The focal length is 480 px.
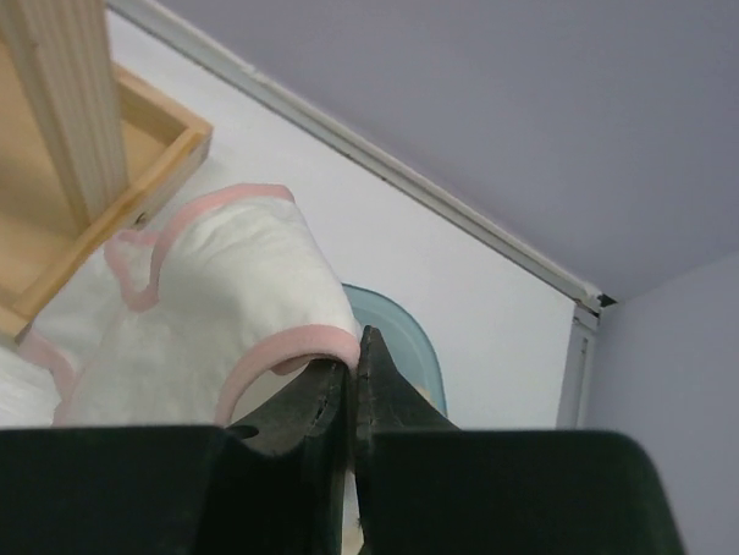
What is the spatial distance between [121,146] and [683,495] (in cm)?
55.4

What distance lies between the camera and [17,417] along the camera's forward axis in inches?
13.39

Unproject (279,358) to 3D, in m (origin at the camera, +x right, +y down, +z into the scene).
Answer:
(-0.022, 0.020, 0.120)

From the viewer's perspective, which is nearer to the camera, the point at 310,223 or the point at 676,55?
the point at 676,55

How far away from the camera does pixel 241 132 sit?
517 mm

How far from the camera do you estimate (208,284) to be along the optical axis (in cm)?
15.1

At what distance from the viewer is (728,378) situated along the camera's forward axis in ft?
1.491

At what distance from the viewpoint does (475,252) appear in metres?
0.585

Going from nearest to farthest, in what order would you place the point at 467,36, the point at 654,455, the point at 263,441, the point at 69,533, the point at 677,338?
the point at 69,533
the point at 263,441
the point at 467,36
the point at 654,455
the point at 677,338

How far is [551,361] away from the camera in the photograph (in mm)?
565

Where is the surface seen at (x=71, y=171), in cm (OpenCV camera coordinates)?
(-18.6, -6.6, 30.0)

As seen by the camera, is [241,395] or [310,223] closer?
[241,395]

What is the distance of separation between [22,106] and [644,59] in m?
0.538

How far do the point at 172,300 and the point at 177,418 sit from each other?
42mm

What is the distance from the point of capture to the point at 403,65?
490 millimetres

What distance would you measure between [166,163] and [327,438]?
1.296 ft

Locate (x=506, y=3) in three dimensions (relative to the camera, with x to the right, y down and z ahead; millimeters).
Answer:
(116, -232, 404)

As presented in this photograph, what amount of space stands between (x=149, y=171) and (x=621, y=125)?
42.6 centimetres

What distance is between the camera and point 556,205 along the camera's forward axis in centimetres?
56.0

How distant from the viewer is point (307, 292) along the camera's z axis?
0.131 meters

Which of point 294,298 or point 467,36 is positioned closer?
point 294,298

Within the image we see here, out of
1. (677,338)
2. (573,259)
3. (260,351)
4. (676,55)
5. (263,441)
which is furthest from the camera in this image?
(573,259)

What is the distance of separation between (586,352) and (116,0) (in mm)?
692
